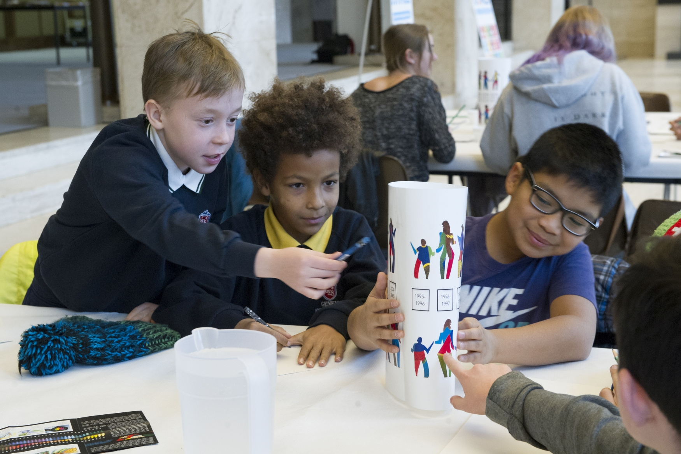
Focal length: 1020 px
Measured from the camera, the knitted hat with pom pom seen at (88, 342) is 172.2 centimeters away.
